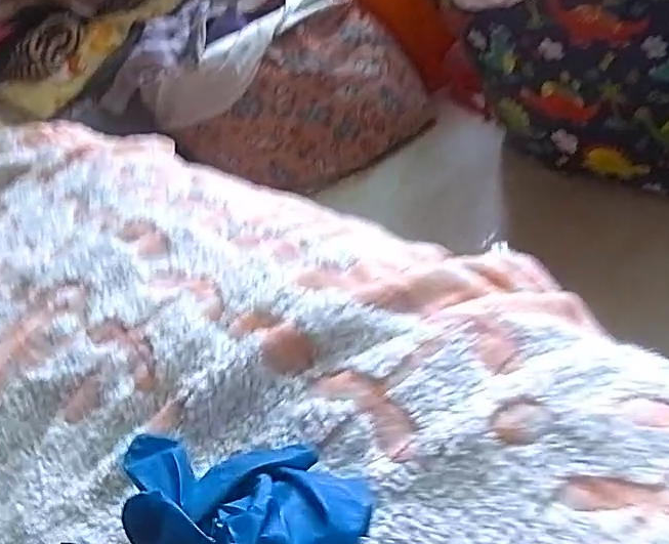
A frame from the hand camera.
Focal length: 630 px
From where the picture was taken, the point at 147,15 is about 142.9 centimetres away.
Between the point at 68,316 and the point at 336,78, the one lying at greater depth is the point at 336,78.
Along the camera's viewing axis, the point at 356,380 is 20.0 centimetres out.
As for the point at 68,168 and the point at 386,150, the farther away is the point at 386,150.
The estimated distance from the point at 356,380 to the point at 68,316 is 14.3 centimetres.
